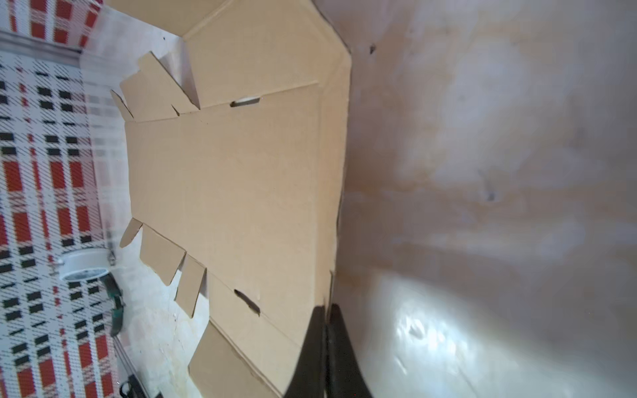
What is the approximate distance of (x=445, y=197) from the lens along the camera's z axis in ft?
0.304

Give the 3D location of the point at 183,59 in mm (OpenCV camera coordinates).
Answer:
(-126, -114, 202)

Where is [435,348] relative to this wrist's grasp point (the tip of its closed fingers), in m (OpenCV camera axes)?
(0.052, 0.016, 0.008)

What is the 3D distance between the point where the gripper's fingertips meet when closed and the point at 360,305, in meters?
0.038

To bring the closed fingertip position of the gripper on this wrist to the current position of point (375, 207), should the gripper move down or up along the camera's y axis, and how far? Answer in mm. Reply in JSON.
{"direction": "up", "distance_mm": 44}

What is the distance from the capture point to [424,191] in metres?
0.097

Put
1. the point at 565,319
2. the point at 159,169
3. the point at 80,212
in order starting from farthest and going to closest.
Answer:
the point at 80,212 > the point at 159,169 > the point at 565,319

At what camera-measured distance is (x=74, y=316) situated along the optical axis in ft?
2.034

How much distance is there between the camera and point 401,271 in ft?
0.354

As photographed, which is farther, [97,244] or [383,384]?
[97,244]

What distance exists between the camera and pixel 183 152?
21.9cm

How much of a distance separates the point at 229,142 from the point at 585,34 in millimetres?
175

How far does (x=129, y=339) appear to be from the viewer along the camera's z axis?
20.75 inches

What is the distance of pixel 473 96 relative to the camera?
83mm

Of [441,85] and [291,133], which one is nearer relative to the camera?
[441,85]

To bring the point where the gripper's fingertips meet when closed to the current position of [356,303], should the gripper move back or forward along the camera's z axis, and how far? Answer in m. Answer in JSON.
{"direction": "forward", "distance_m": 0.031}

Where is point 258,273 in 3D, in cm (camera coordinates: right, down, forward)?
(-4.5, 5.2, 15.7)

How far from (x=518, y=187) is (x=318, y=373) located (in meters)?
0.087

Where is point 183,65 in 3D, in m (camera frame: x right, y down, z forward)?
(-0.127, -0.110, 0.203)

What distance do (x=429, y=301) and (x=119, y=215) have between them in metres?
0.601

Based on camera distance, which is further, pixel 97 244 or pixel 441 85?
pixel 97 244

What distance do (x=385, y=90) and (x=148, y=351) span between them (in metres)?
0.587

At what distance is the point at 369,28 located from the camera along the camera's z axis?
103 mm

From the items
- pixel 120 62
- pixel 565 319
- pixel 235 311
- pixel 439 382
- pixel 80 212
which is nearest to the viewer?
pixel 565 319

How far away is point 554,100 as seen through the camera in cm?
7.1

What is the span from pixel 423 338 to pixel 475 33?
0.396ft
